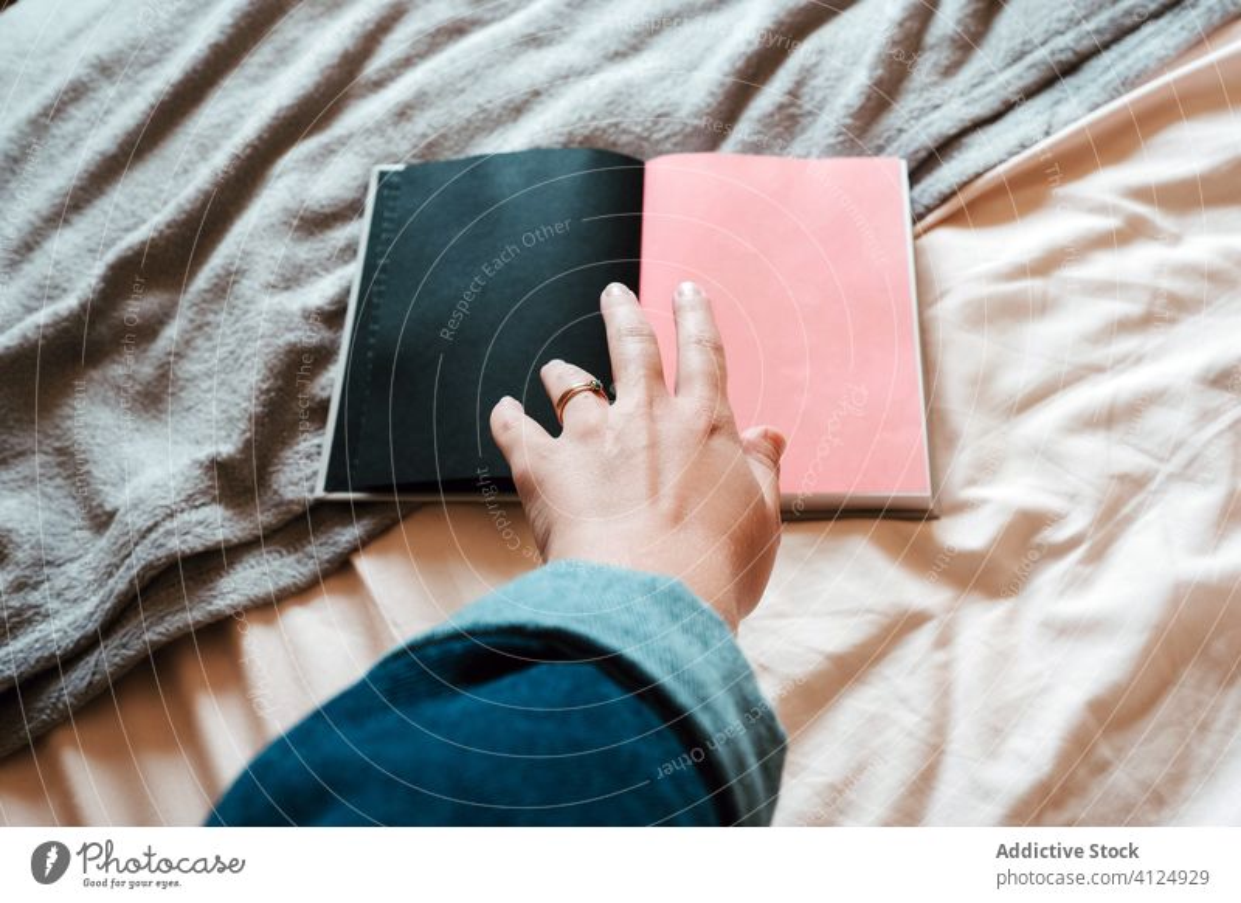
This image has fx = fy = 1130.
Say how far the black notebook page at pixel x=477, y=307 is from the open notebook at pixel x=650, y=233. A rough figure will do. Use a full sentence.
Taking depth into account, the black notebook page at pixel x=477, y=307 and the open notebook at pixel x=650, y=233 are 10 cm apart.
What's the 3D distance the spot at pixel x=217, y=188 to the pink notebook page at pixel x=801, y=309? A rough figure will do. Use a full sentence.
Measured point to point, the spot at pixel x=217, y=188 and the pink notebook page at pixel x=801, y=309 are 32 cm apart.
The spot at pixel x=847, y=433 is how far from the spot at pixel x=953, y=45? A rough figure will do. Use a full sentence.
Taking depth into account, the spot at pixel x=953, y=45 and the spot at pixel x=847, y=433 are 24 cm apart.
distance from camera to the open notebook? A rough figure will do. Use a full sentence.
Measured from the camera, the open notebook is 58 cm away.
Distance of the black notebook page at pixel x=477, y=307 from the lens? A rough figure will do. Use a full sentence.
The range from the camera to the black notebook page at pixel x=477, y=307 is 58 cm.
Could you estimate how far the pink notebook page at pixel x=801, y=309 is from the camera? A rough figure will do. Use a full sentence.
From where the picture was taken, the pink notebook page at pixel x=801, y=309 is about 57 cm away.
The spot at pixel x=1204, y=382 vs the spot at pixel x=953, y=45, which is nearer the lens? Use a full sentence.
The nearer to the camera, of the spot at pixel x=1204, y=382 and the spot at pixel x=953, y=45, is the spot at pixel x=1204, y=382.
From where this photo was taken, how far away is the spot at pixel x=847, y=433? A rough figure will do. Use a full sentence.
The camera is separated from the spot at pixel x=847, y=433 by 55 cm.
